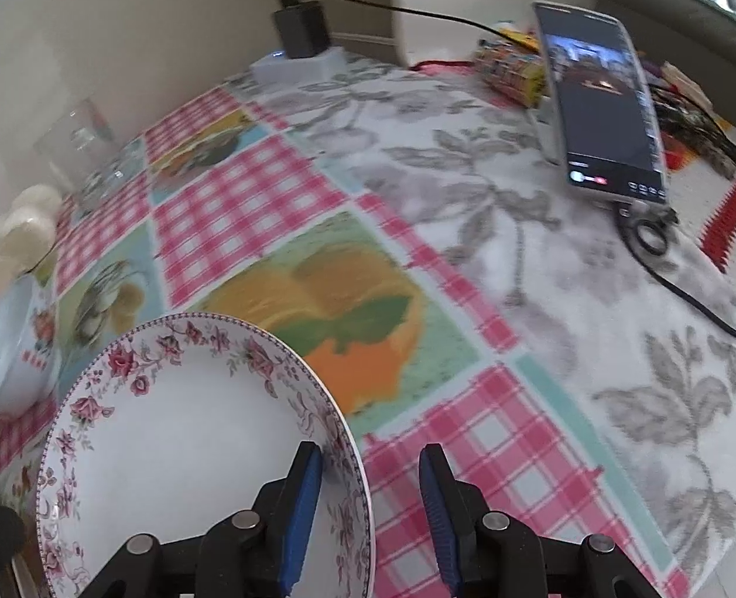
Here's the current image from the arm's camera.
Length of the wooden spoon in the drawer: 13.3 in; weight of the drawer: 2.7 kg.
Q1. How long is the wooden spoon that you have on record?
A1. 13.3 in

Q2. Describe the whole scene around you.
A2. My two dark gripper fingers are over a table with a pink checked, fruit-patterned covering next to a white one with grey leaves. A white plate with a pink flower border is close to the gripper, with a bowl and a clear glass off to the left. Farther back, a phone stands upright with its screen on, near some cables and colorful packets.

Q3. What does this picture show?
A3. It shows a gripper over a patterned tabletop with a flower-bordered plate nearby and a phone propped up toward the back.

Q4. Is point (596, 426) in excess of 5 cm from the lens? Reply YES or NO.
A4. YES.

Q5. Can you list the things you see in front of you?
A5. I see a floral plate, a phone, a clear glass, part of a white bowl, some eggs, a black plug, cables, colorful packets and patterned table coverings.

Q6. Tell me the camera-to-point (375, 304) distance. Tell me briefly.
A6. Its depth is about 16.6 cm.

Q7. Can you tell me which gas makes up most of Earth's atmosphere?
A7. Nitrogen

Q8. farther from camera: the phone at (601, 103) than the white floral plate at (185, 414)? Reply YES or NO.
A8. YES.

